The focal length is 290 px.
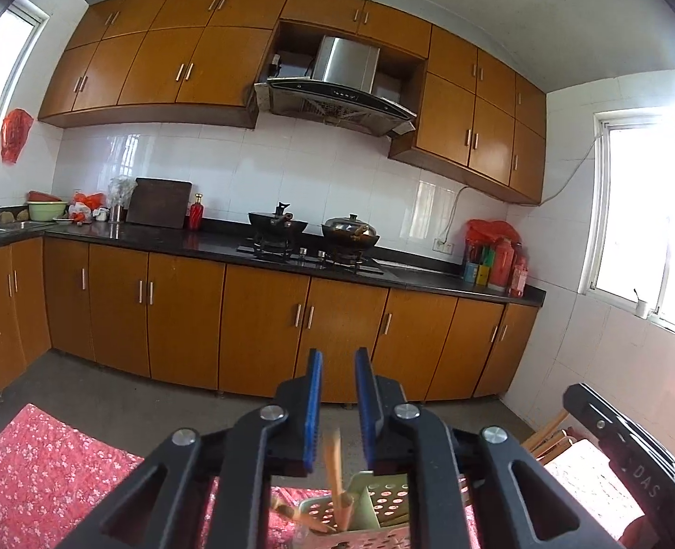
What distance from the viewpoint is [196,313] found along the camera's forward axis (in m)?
1.189

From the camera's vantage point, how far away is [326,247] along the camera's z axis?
157.5 centimetres

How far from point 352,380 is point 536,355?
127.3 centimetres

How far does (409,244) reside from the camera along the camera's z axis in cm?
192.2

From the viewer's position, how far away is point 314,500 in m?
0.210

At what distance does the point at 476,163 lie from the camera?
59.98 inches

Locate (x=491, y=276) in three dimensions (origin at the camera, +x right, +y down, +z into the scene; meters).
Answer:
(1.050, 0.002, 1.764)

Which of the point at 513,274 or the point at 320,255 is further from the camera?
the point at 513,274

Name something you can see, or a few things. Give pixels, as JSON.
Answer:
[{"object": "blurred chopstick", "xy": [333, 469]}, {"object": "red floral tablecloth", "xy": [49, 473]}]

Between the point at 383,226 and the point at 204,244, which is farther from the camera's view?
the point at 383,226

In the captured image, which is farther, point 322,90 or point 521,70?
point 521,70

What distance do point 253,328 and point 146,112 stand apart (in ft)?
4.649

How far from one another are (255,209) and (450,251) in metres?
1.376

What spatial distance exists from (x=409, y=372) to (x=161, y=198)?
1786 mm

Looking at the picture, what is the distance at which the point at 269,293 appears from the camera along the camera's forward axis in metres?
1.241

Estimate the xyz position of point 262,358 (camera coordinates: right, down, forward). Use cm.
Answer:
(-35.7, 39.6, 130.2)

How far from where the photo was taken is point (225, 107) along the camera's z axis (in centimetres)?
121.0

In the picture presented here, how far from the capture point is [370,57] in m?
1.328
